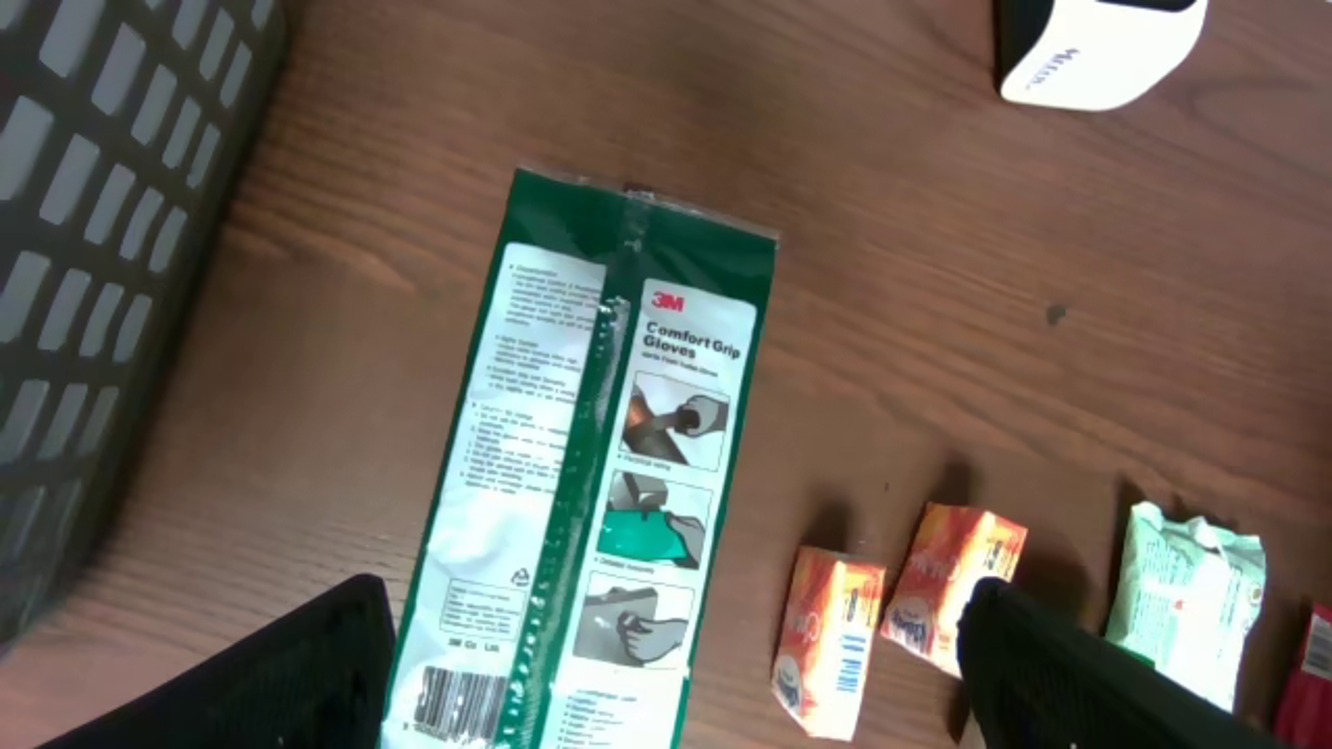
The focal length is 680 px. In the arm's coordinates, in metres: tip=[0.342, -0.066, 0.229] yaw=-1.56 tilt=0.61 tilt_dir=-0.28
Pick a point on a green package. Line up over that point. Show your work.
Green package: pixel (548, 635)
Where the gripper would land: (569, 507)
Offset right in the image ~ -0.008 m
Offset up in the image ~ -0.057 m
Image right, in the arm's axes = (cos(yaw), sin(yaw)) = (cos(-1.56), sin(-1.56)) = (0.011, -1.000)
Image up, in the arm's axes = (-sin(yaw), cos(yaw)) = (1.000, 0.011)
Move = offset right * image right + offset up * image up = -0.008 * (0.011, -1.000) + (-0.057) * (1.000, 0.011) = (-0.057, 0.007) m
Goal = tip + move = (0.342, -0.066) + (-0.057, 0.007) = (0.285, -0.059) m
Length of the move = sqrt((-0.057)**2 + 0.007**2) = 0.057 m
Lined up before the move (within 0.02 m)? 0.057 >= 0.02, so no
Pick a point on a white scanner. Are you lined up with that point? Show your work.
White scanner: pixel (1089, 50)
Where the gripper would land: (569, 507)
Offset right in the image ~ 0.262 m
Offset up in the image ~ 0.239 m
Image right, in the arm's axes = (cos(yaw), sin(yaw)) = (cos(-1.56), sin(-1.56)) = (0.011, -1.000)
Image up, in the arm's axes = (-sin(yaw), cos(yaw)) = (1.000, 0.011)
Move = offset right * image right + offset up * image up = 0.262 * (0.011, -1.000) + 0.239 * (1.000, 0.011) = (0.242, -0.259) m
Goal = tip + move = (0.342, -0.066) + (0.242, -0.259) = (0.584, -0.325) m
Length of the move = sqrt(0.242**2 + (-0.259)**2) = 0.354 m
Lined up (within 0.02 m)? 0.354 >= 0.02, so no
